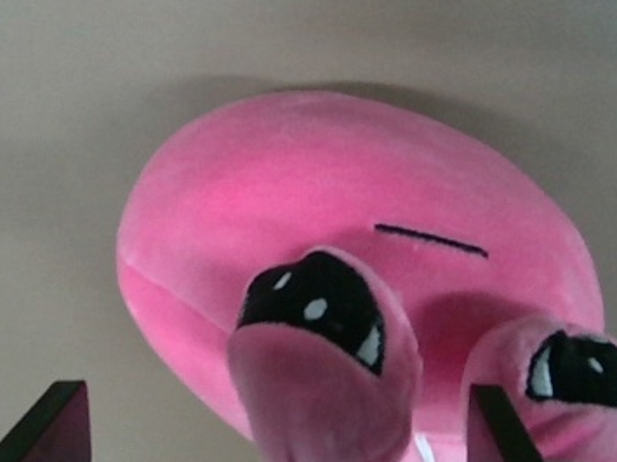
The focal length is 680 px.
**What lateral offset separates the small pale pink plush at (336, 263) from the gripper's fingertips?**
14 mm right

